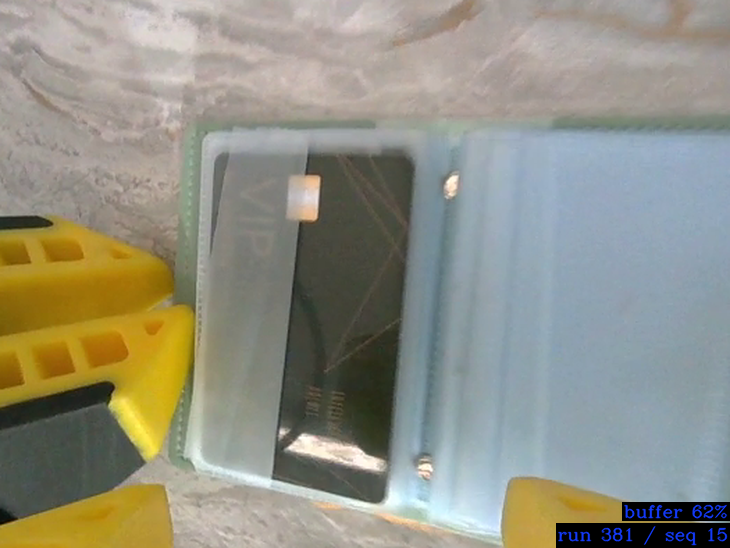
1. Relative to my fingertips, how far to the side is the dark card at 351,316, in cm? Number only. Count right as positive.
0.4
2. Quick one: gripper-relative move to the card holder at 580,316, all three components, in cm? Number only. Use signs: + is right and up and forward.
(5.6, 1.6, 4.1)
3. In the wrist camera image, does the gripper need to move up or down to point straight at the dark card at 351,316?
up
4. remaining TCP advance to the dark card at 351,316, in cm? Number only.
5.1
